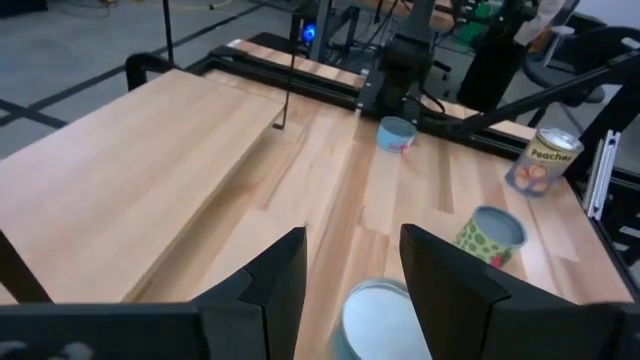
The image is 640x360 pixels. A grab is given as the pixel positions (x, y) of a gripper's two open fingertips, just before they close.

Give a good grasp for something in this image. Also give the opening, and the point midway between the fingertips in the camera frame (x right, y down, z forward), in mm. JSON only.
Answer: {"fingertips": [[456, 220], [518, 265]], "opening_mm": 85, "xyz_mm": [201, 73, 398]}

